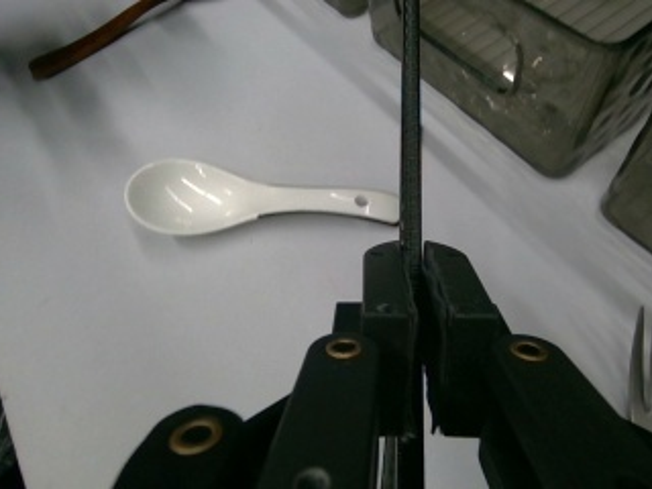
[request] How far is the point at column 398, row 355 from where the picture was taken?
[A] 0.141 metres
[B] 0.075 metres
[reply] B
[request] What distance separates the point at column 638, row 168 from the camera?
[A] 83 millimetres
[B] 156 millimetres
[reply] B
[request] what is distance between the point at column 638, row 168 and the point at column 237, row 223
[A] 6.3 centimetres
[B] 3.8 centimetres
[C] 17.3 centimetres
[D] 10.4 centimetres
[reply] C
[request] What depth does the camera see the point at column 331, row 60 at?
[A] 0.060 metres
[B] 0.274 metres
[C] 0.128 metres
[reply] B
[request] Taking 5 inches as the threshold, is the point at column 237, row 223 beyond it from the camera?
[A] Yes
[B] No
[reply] A
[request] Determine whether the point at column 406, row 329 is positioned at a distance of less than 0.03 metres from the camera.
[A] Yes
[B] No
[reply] B
